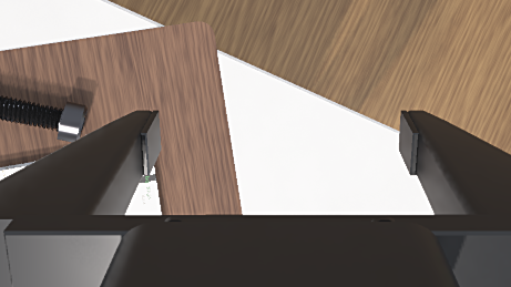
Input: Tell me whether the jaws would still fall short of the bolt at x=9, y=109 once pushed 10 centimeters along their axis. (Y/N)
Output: Y
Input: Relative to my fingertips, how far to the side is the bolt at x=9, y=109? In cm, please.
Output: 16.7 left
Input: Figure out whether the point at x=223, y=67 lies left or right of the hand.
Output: left
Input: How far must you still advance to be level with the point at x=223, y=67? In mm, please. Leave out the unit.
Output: 246
